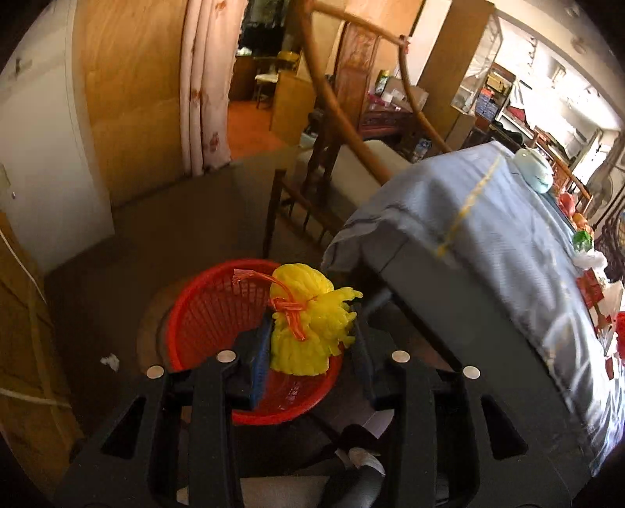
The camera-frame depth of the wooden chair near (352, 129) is 0.463 m.
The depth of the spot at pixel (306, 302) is 0.101 m.
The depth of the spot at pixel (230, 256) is 0.984 m.
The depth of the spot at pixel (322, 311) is 0.098 m.
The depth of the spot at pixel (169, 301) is 0.411 m.
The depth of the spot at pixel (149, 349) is 0.339 m.
